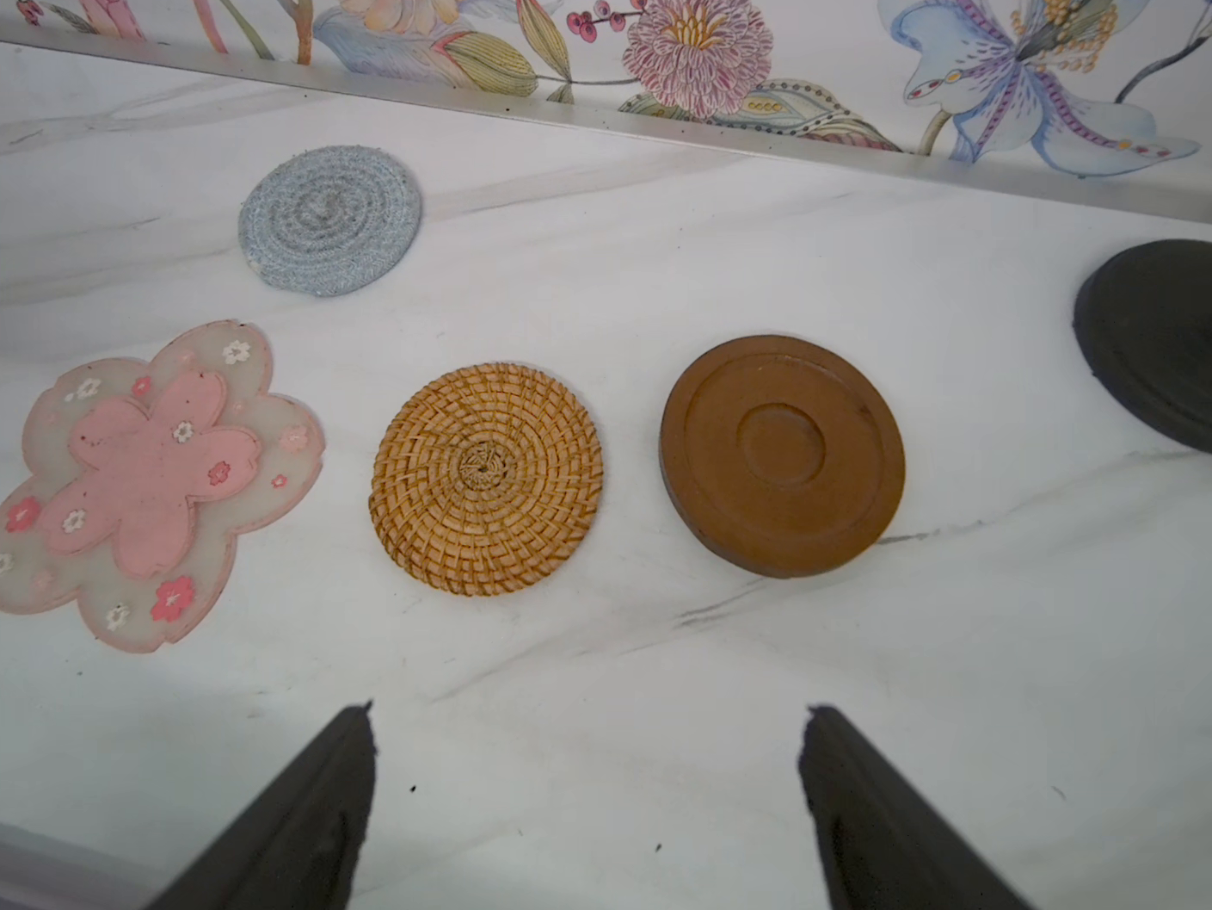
<question>Suppose two copies of the pink flower coaster near x=168, y=455 slid sideways at the same speed in opposite directions. Which way, right or left, is the one that exits the photo first going?</question>
<answer>Left</answer>
<question>Would the pink flower coaster near x=168, y=455 sit on the left once the photo is rotated through 180 degrees?</question>
<answer>No</answer>
